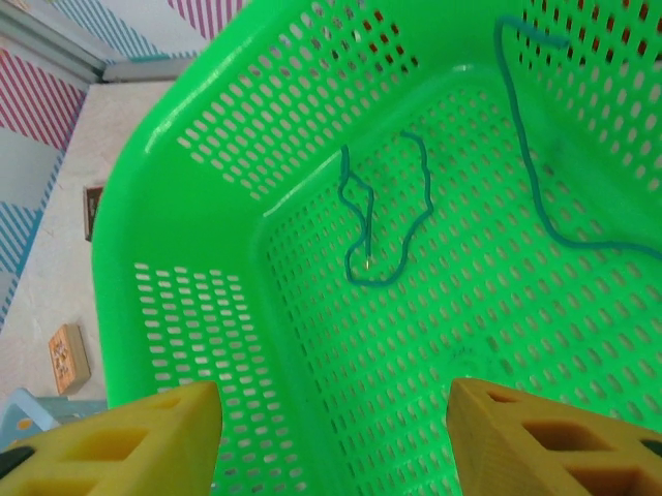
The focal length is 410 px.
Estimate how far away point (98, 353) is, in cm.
36.8
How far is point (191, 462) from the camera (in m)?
0.076
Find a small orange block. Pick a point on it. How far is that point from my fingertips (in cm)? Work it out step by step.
Where the fingertips would meet: at (332, 402), depth ~ 9.3 cm
Small orange block: at (67, 357), depth ~ 36.8 cm
Forward = object depth - fingertip depth = 36.8 - 9.3 = 27.5 cm
Right of the fingertips ~ -23.7 cm
Down from the fingertips ~ 6.3 cm
Straight-line distance = sqrt(forward**2 + right**2 + down**2) = sqrt(27.5**2 + (-23.7)**2 + 6.3**2) = 36.8 cm
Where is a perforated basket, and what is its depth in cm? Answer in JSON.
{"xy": [226, 233], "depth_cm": 27.1}
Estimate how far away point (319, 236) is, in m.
0.260
